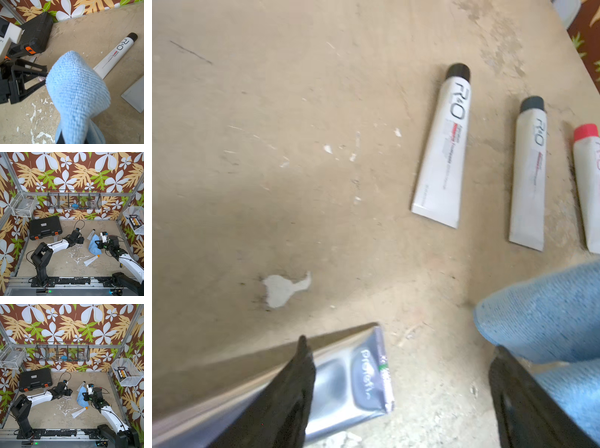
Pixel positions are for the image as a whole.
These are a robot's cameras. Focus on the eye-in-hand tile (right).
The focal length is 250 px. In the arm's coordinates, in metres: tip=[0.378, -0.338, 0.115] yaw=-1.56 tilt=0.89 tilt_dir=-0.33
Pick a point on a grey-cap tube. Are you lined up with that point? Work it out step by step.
Grey-cap tube: pixel (528, 174)
Going straight down, the gripper lands at: (353, 341)
Gap right in the image: about 0.179 m
Gap up in the image: about 0.156 m
Image right, in the arm's axes = (cos(yaw), sin(yaw)) = (cos(-1.56), sin(-1.56)) = (0.011, -1.000)
Image up, in the arm's axes = (-sin(yaw), cos(yaw)) = (1.000, 0.011)
Move = gap right * image right + gap up * image up = 0.179 * (0.011, -1.000) + 0.156 * (1.000, 0.011) = (0.158, -0.177) m
New position = tip + move = (0.378, -0.338) + (0.158, -0.177) = (0.536, -0.515) m
Distance to move = sqrt(0.158^2 + (-0.177)^2) = 0.237 m
Lined up (within 0.02 m)? 0.237 >= 0.02, so no
